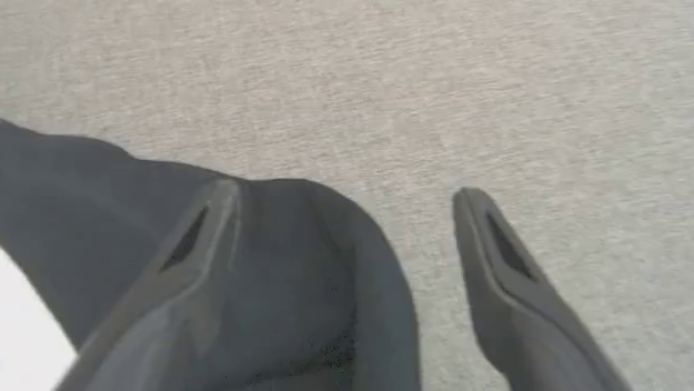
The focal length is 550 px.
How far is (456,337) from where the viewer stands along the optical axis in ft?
0.53

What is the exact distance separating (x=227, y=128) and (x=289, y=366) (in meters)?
0.08

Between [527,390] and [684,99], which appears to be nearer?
[527,390]

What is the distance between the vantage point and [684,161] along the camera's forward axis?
0.19 m

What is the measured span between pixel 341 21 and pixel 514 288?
0.524 ft

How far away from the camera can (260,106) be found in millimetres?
196

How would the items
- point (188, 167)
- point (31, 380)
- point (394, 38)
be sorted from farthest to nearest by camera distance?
point (394, 38)
point (188, 167)
point (31, 380)

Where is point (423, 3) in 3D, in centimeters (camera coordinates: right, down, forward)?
(3.2, -7.9, 22.4)

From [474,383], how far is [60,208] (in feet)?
0.44

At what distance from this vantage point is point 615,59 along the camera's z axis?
0.699ft

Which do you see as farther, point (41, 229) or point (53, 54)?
point (53, 54)

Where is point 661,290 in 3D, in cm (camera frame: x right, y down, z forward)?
(9.4, 2.8, 17.1)

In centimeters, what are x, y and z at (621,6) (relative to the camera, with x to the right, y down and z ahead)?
(11.5, -8.0, 22.9)

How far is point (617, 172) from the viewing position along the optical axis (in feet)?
0.62

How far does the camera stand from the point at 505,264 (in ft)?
0.29

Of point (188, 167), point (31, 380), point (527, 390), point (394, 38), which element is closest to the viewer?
point (527, 390)

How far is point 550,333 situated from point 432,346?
0.09m

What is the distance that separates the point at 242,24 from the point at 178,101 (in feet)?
0.14

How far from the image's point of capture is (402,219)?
17.6cm

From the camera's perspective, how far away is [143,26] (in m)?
0.21

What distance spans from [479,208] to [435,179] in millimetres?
84

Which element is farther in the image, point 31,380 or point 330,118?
point 330,118

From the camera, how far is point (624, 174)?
18.8 cm
